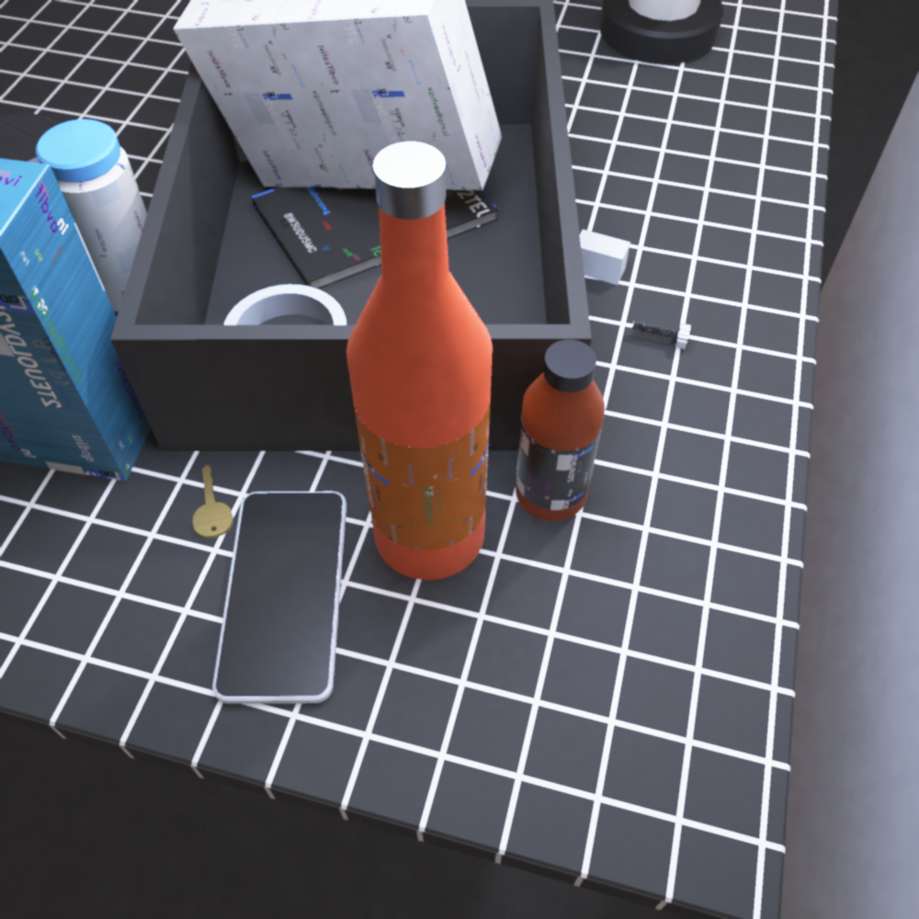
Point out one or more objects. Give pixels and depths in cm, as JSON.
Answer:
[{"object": "jar", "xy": [97, 197], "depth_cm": 65.1}]

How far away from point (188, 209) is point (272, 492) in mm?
233

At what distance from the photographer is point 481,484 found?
0.552 meters

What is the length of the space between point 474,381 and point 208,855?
3.650 feet

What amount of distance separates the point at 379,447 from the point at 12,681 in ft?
0.931

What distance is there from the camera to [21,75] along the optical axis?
0.943 m

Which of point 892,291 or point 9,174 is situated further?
point 892,291

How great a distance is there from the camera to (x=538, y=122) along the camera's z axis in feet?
2.637

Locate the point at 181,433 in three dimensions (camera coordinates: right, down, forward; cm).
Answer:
(-19.8, -1.9, 65.2)

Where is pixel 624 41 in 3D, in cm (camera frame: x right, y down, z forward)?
(17.0, -43.1, 94.6)

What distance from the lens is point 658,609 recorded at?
1.957 feet

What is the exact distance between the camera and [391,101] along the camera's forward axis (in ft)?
2.272

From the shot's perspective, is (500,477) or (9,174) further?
(500,477)

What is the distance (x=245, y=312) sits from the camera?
2.351 ft

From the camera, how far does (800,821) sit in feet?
3.053

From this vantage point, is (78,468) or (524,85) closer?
(78,468)

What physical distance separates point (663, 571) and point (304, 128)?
45.1 centimetres

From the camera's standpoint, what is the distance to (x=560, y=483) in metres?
0.597
